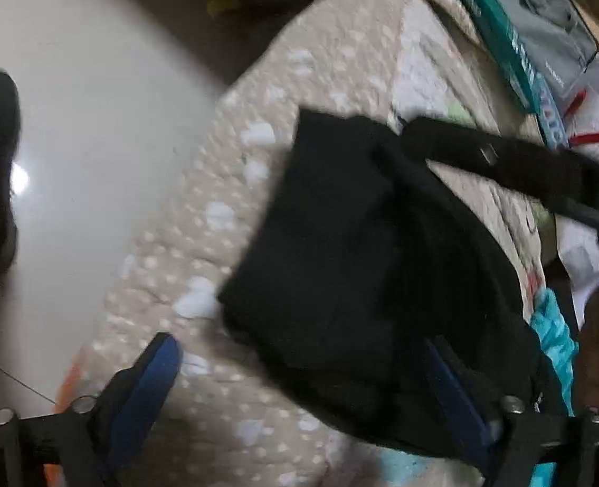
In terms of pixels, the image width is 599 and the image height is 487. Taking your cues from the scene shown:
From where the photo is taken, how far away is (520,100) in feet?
1.498

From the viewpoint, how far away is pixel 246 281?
0.346 ft

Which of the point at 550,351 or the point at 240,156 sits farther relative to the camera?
the point at 550,351

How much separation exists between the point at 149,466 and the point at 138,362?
0.133 feet

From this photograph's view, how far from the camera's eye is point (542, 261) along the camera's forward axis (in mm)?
666

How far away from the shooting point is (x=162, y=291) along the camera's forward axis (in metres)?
0.115

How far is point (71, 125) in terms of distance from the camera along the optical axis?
34.5cm

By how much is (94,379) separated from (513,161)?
158 millimetres

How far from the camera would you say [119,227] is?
15.64 inches

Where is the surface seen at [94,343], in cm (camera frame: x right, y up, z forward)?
(-7.6, -3.7, 9.9)

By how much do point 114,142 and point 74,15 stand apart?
0.254m

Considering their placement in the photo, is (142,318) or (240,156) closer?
(142,318)

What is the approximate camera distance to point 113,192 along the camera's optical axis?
0.393 m

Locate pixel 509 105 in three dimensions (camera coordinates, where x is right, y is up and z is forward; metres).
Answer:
(0.399, 0.263, 0.487)

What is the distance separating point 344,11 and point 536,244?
2.002 ft

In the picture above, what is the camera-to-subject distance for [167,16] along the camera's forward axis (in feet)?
1.470

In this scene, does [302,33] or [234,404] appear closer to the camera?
[234,404]

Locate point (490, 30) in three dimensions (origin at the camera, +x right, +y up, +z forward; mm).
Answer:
(315, 352, 385)

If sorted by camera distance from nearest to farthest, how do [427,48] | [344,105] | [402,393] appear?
[402,393], [344,105], [427,48]

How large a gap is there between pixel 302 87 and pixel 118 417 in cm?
18.6

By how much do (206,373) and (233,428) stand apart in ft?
0.073

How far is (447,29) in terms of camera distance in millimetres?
395

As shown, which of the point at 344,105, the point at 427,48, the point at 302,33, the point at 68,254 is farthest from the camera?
the point at 68,254
